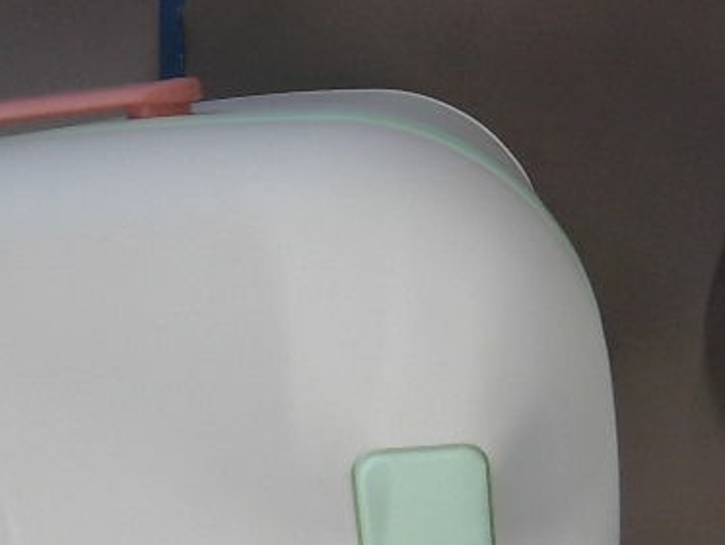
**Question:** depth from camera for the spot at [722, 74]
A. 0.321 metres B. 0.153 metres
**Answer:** A

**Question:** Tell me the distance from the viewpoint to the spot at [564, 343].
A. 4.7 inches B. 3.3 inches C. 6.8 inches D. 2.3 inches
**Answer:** C

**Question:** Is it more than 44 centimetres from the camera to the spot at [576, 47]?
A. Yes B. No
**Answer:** B

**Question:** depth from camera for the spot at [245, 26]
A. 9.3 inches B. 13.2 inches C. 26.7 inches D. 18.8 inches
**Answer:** B

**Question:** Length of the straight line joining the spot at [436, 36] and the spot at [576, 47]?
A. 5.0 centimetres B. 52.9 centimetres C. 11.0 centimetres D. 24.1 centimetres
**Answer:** A

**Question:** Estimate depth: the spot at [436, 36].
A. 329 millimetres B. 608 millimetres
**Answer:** A

